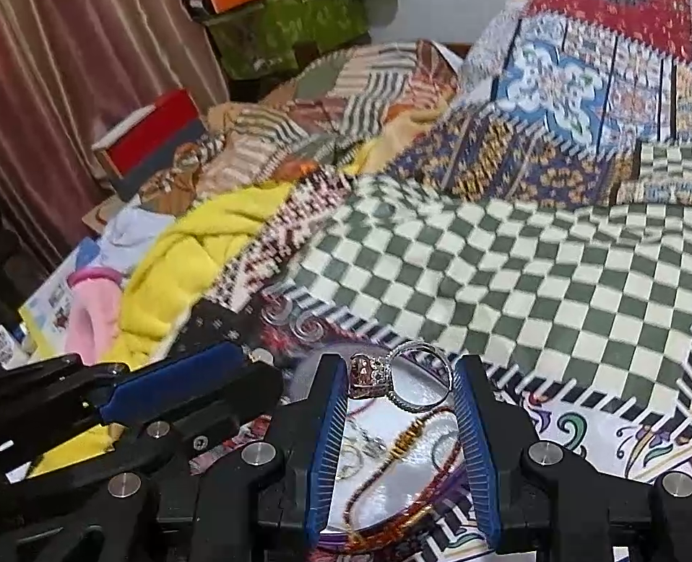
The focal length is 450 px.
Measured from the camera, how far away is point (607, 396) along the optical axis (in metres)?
0.168

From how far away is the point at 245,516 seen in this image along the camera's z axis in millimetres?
65

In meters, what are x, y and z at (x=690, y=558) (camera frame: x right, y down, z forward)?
(0.051, 0.044, 0.043)

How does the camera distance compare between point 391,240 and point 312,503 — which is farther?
point 391,240

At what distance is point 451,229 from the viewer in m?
0.273

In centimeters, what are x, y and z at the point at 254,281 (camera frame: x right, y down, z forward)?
(-6.6, 0.0, 31.6)

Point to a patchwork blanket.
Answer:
(624, 231)

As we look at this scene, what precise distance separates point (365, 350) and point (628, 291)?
141mm

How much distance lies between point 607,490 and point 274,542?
2.36 inches

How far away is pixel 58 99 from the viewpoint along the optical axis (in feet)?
4.148

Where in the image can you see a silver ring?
(400,374)

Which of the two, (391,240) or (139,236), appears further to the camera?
(139,236)

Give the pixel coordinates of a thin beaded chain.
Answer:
(400, 477)

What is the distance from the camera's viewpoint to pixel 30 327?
28.14 inches

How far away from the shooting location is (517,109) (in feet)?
1.332

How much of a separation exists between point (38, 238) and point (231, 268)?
4.983ft

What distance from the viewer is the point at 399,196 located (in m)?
0.319

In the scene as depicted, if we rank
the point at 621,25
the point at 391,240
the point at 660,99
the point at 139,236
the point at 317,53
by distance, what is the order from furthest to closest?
the point at 317,53
the point at 139,236
the point at 621,25
the point at 660,99
the point at 391,240

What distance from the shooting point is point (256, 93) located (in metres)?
1.582

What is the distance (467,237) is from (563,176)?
0.186 meters
